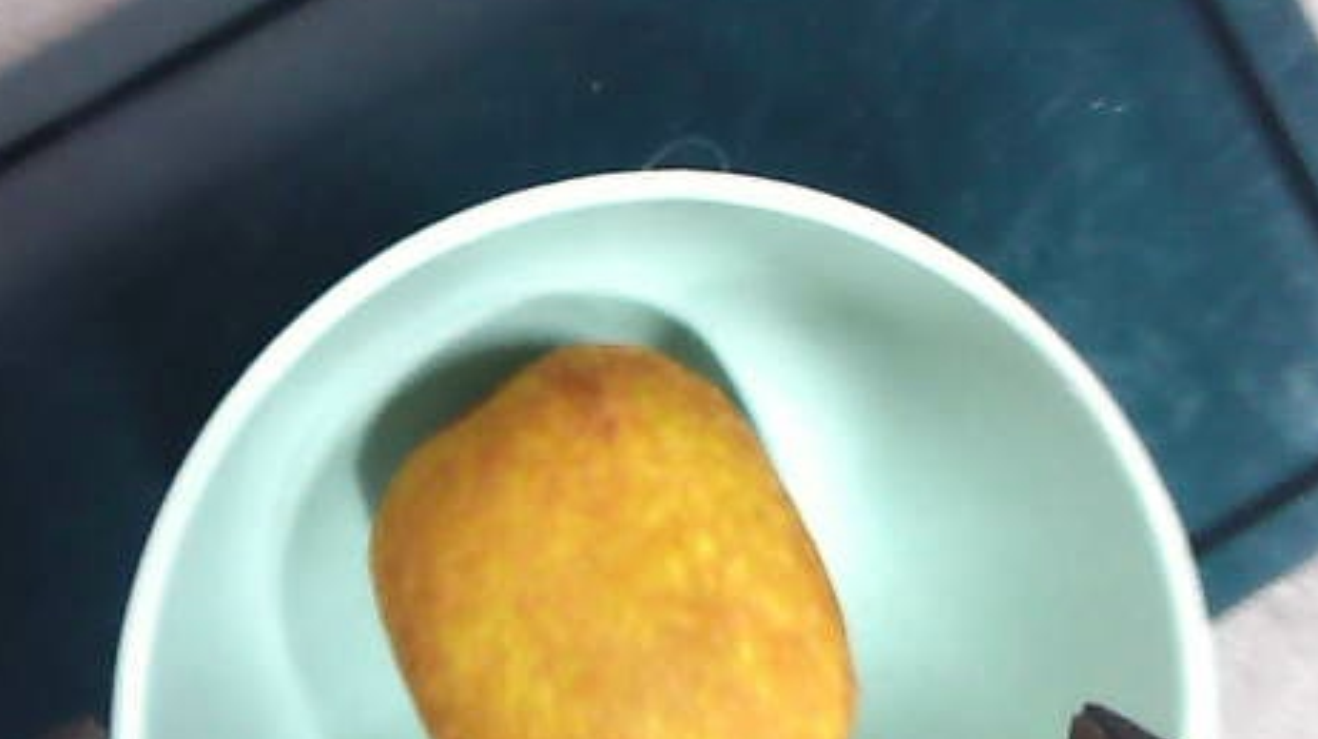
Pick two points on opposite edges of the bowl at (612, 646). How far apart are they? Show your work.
Physical span ≈ 12.2 cm
Opposite edges: (121, 646), (1205, 646)
Span in pixels = 1205 - 121 = 1084 px
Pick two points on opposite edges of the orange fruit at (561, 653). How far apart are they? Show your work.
Physical span ≈ 5.4 cm
Opposite edges: (422, 719), (809, 537)
Span in pixels = sqrt((809 - 422)^2 + (719 - 537)^2) = 428 px
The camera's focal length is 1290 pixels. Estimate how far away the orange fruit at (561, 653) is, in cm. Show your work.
Depth = focal length * physical span / span in pixels = 1290 * 5.4 / 428 = 16.3 cm
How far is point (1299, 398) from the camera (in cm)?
20.5
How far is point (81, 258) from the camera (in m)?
0.193
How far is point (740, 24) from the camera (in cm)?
19.9
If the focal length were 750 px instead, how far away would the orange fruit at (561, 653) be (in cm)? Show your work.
Depth = focal length * physical span / span in pixels = 750 * 5.4 / 428 = 9.5 cm
